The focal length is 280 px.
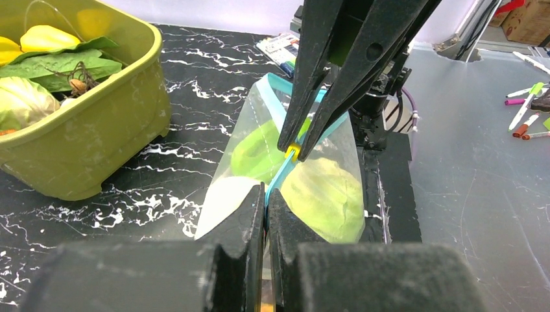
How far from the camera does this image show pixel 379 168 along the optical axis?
19.02 inches

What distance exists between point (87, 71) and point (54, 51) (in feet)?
0.221

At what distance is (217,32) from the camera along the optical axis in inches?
28.01

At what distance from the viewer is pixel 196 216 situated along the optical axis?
0.419 meters

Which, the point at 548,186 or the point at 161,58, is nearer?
the point at 548,186

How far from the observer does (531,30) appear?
6.672ft

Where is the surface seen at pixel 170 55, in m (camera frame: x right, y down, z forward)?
(-0.231, -0.239, 0.646)

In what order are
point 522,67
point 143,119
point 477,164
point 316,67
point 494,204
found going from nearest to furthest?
point 316,67
point 143,119
point 494,204
point 477,164
point 522,67

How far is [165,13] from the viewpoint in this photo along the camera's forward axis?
2.439ft

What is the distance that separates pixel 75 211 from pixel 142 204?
0.097m

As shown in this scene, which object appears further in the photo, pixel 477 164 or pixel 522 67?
pixel 522 67

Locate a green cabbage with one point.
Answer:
(324, 195)

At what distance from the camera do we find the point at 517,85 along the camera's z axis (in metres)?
0.642

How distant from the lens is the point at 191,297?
0.037 meters

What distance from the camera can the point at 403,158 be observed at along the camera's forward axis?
49.9 cm

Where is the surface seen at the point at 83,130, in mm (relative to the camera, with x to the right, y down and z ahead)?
(-229, -35, 341)

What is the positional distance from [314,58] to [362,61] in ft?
0.086

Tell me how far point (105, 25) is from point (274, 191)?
515 mm
